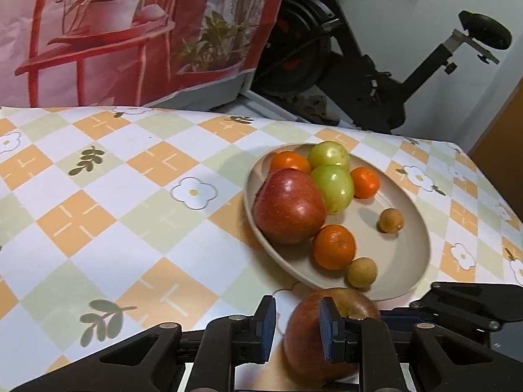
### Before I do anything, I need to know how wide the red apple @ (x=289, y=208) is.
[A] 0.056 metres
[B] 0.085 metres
A

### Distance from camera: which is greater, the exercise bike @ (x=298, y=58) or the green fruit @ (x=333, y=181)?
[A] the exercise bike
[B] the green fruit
A

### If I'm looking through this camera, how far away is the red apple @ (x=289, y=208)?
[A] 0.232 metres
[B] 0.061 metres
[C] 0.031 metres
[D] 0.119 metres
A

